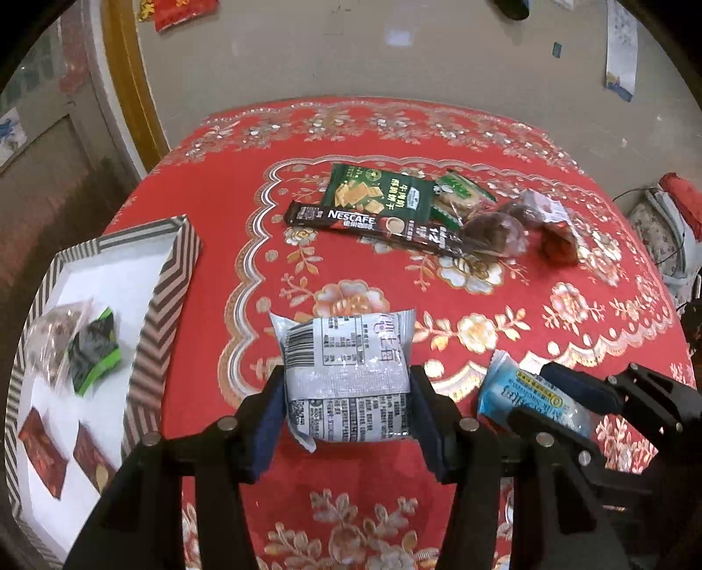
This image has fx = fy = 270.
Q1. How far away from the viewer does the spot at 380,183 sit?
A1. In camera coordinates, the spot at 380,183 has a depth of 22.2 cm.

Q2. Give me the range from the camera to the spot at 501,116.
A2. Relative to the camera, the spot at 501,116 sits at a depth of 47.0 cm.

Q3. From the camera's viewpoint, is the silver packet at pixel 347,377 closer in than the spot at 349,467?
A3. yes

